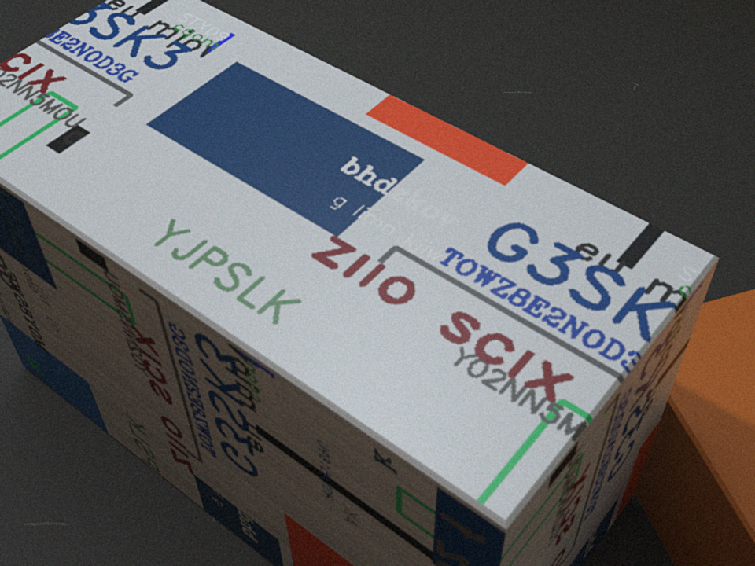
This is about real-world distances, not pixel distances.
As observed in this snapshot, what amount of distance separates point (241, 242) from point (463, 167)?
4.6cm

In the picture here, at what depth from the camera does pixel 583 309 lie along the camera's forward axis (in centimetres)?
17.1

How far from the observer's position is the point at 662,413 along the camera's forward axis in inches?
8.63

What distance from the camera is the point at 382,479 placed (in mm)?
163

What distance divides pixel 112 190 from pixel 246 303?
40mm

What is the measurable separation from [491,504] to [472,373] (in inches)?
0.93

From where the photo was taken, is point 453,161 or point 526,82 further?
point 526,82

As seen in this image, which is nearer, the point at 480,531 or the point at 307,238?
the point at 480,531

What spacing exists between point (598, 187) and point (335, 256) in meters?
0.159

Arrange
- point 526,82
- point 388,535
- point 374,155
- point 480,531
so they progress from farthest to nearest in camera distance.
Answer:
point 526,82, point 374,155, point 388,535, point 480,531

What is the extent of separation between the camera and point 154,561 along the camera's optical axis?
236mm

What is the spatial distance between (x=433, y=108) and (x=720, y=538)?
0.183m

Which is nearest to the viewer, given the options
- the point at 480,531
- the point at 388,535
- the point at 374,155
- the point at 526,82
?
the point at 480,531

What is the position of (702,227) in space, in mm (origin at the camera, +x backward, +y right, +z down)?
(-304, 98, -17)

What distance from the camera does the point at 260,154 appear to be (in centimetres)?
19.8

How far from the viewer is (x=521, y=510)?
147mm

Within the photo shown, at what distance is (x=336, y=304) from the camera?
17.2 centimetres

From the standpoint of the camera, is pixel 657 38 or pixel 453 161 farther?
pixel 657 38

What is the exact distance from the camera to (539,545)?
0.174 m

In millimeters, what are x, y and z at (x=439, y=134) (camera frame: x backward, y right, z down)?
(-201, 12, -30)

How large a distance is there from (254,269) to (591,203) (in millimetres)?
64

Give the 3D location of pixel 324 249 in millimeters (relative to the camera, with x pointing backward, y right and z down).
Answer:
(-181, -10, -6)

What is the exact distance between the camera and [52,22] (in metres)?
0.378
